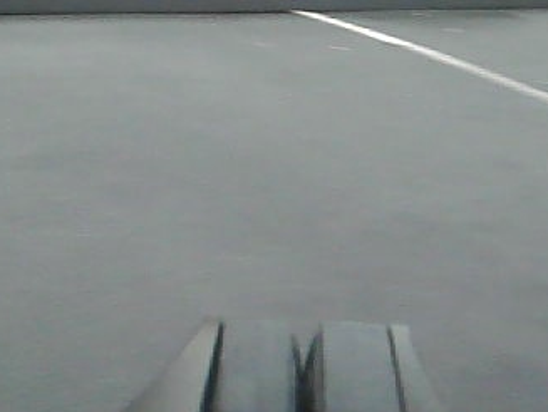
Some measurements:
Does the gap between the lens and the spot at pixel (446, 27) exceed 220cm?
No
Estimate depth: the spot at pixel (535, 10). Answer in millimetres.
~1386mm
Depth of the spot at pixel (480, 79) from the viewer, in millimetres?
~898mm
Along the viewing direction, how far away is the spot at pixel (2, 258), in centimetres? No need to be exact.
~45cm
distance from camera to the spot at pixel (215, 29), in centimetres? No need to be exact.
~107cm
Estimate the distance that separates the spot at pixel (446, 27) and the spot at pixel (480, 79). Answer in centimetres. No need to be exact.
~27cm
